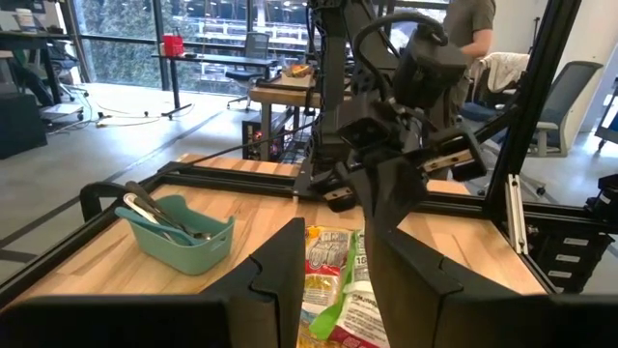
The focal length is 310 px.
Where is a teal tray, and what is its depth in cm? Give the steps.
Location: (191, 259)
Endpoints: (117, 208), (228, 253)
Span in pixels = √((228 - 117)² + (253 - 208)²) = 120 px
Actual span ≈ 18.1 cm
Distance = focal length · actual span / span in pixels = 310 · 18.1 / 120 = 46.8 cm
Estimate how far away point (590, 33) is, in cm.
317.1
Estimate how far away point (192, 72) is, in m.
4.603
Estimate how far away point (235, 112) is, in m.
4.542
